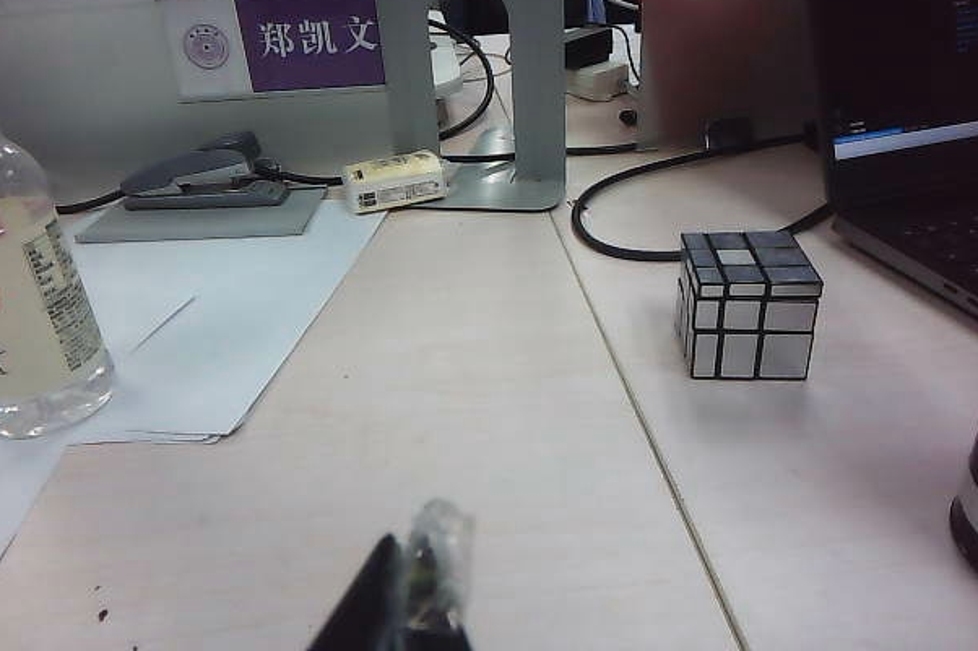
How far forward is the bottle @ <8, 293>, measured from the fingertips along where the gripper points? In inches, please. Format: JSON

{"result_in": 8.5}

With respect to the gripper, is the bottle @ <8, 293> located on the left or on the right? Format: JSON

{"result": "left"}

